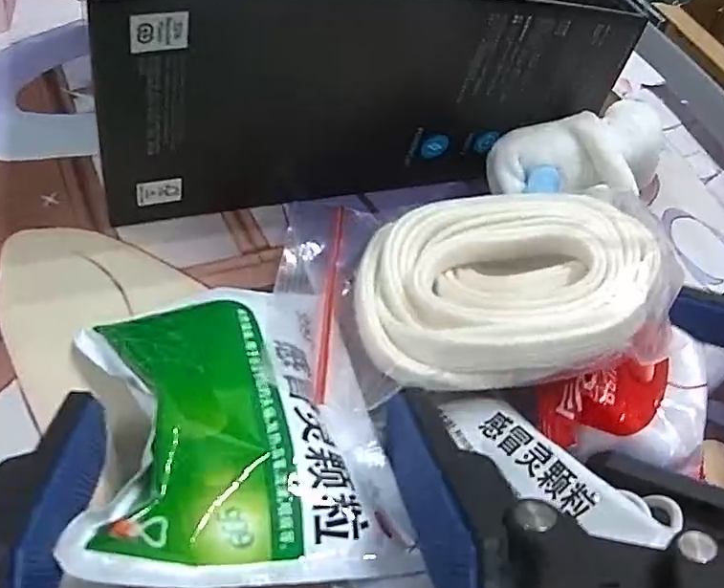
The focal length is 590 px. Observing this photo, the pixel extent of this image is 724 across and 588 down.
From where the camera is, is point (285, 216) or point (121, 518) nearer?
point (121, 518)

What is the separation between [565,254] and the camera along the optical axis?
5.82 inches

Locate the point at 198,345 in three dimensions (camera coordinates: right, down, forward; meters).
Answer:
(-0.034, 0.011, 0.121)

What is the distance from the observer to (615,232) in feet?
0.48

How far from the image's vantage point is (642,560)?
7.6cm

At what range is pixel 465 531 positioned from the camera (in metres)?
0.08

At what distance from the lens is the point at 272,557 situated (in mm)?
95

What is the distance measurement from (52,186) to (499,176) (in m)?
0.14

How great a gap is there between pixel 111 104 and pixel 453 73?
0.10 meters

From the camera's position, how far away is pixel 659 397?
0.15 metres

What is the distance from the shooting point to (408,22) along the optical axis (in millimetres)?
138

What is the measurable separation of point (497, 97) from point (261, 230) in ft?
0.28

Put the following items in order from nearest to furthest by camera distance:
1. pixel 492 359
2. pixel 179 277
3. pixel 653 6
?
pixel 492 359, pixel 179 277, pixel 653 6

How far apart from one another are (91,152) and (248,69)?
0.241ft

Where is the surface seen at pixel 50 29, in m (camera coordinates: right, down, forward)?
(-0.128, -0.112, 0.204)

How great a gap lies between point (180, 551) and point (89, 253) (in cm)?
9.4

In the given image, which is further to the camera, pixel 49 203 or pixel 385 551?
pixel 49 203

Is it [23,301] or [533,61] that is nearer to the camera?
[23,301]

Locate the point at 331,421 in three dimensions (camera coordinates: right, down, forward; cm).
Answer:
(-0.6, 2.7, 12.2)

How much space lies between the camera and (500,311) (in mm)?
136

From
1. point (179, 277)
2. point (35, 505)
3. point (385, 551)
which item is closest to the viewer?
point (35, 505)

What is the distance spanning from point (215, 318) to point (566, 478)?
0.276 ft

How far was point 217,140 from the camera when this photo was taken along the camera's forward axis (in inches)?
5.75
